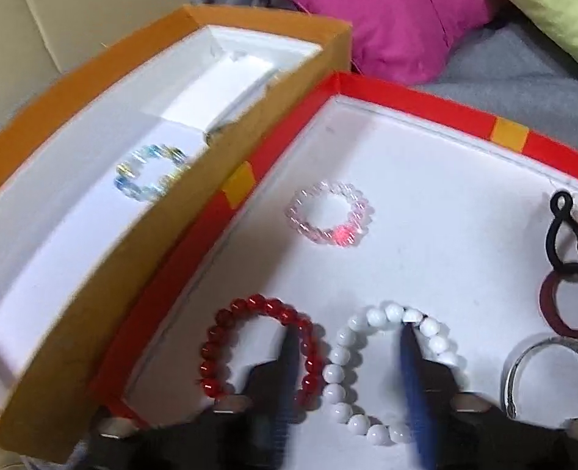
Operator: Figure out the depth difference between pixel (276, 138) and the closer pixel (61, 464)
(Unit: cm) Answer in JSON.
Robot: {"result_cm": 9.3}
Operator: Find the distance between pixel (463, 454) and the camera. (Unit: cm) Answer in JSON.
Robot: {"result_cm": 6.5}
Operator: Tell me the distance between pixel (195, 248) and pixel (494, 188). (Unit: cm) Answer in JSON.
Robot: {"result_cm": 19.0}
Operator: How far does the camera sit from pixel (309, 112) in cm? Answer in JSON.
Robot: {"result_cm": 25.8}
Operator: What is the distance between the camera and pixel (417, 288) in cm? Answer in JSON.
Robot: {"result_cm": 18.3}
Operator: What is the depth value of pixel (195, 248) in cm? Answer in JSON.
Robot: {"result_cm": 19.6}
